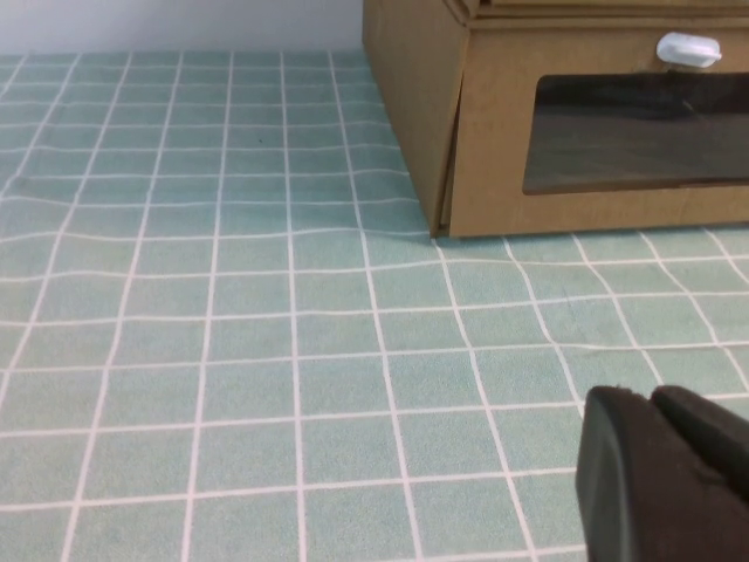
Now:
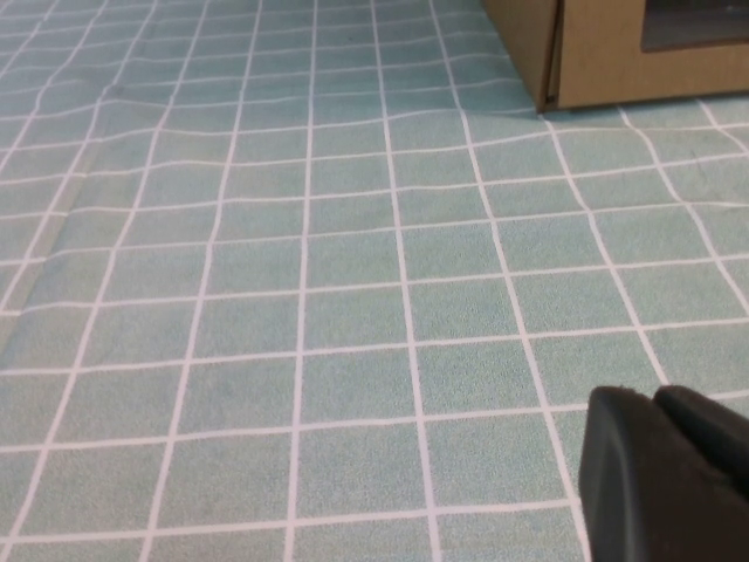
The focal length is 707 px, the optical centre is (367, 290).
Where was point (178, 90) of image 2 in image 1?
[84, 187]
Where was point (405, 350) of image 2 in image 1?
[294, 494]
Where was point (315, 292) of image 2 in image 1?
[210, 426]
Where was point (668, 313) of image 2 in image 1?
[534, 459]
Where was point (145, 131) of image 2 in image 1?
[47, 234]
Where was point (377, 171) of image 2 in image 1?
[278, 292]
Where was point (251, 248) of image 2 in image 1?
[148, 374]
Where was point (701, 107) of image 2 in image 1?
[575, 241]
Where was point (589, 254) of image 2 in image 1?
[468, 393]
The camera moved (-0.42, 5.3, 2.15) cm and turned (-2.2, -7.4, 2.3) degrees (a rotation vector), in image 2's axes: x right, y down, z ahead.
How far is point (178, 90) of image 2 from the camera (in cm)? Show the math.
In image 1: (84, 187)
Lens distortion: small
Without the rotation = (84, 187) rotated by (2.2, 7.4, -2.3) degrees = (180, 173)
Parallax in y = 173 - 90 = 83 px
Pixels from centre = 173 - 290 = -117 px
Depth = (focal length × move down - pixels from centre × move ahead) / parallax = (707 × 5.3 - (-117) × 2.15) / 83 = (3747.1 - (-251.55)) / 83 = 3998.65 / 83 = 48.2 cm
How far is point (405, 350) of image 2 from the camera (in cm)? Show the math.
In image 1: (294, 494)
Lens distortion: small
Without the rotation = (294, 494) rotated by (2.2, 7.4, -2.3) degrees = (393, 465)
Parallax in y = 465 - 350 = 115 px
Pixels from centre = 465 - 290 = 175 px
Depth = (focal length × move down - pixels from centre × move ahead) / parallax = (707 × 5.3 - 175 × 2.15) / 115 = (3747.1 - 376.25) / 115 = 3370.85 / 115 = 29.3 cm
